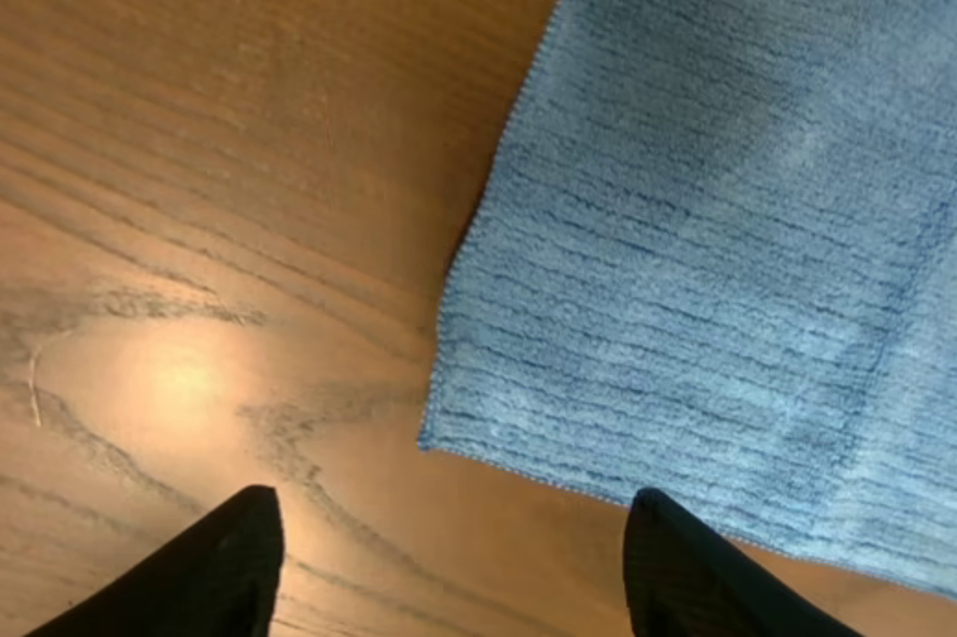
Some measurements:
1. The distance from the gripper fingertips to the cloth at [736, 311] is what? Roughly is fine.
about 14 centimeters
